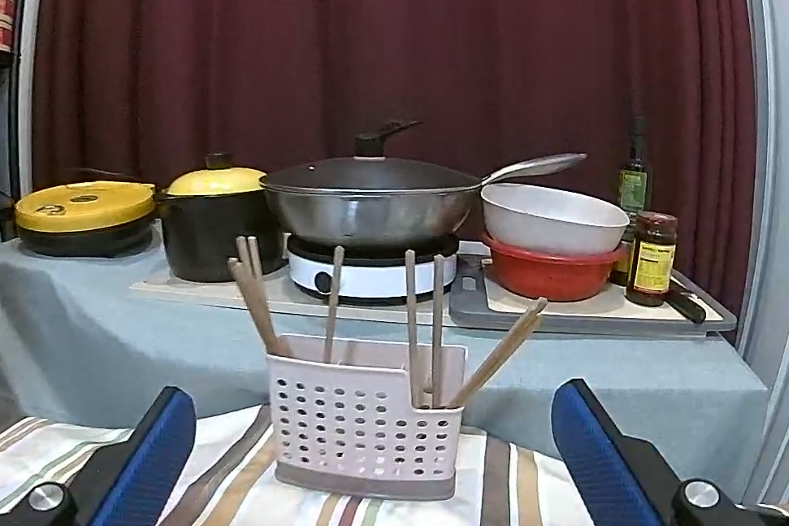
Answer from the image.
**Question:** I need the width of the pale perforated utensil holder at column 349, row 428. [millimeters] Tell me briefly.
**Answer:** Just about 181 millimeters.

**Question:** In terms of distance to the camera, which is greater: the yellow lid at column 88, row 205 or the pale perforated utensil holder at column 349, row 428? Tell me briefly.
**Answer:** It would be the yellow lid.

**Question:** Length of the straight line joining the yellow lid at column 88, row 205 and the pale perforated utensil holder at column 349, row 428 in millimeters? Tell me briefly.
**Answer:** Best guess: 692 millimeters.

